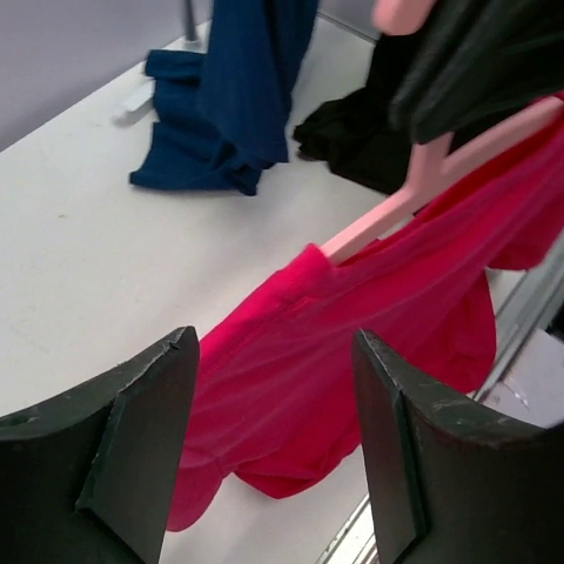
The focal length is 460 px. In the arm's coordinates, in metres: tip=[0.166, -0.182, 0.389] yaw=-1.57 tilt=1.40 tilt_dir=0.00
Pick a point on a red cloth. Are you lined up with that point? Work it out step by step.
Red cloth: at (273, 422)
Spot straight below the gripper: (279, 475)
Offset right in the picture ≈ -0.005 m
Offset up in the picture ≈ 0.020 m
Picture right, in the arm's axes = (cos(yaw), sin(yaw)) = (cos(-1.57), sin(-1.57)) = (0.001, -1.000)
Picture up, in the arm's axes = (-sin(yaw), cos(yaw)) = (1.000, 0.001)
Move = offset right × picture right + offset up × picture up = -0.005 × (0.001, -1.000) + 0.020 × (1.000, 0.001) = (0.020, 0.005) m
New position = tip + move = (0.166, -0.182) + (0.020, 0.005) = (0.186, -0.177) m
Length of the move = √(0.020² + 0.005²) = 0.021 m
Lined up (within 0.02 m)? 0.021 ≥ 0.02, so no
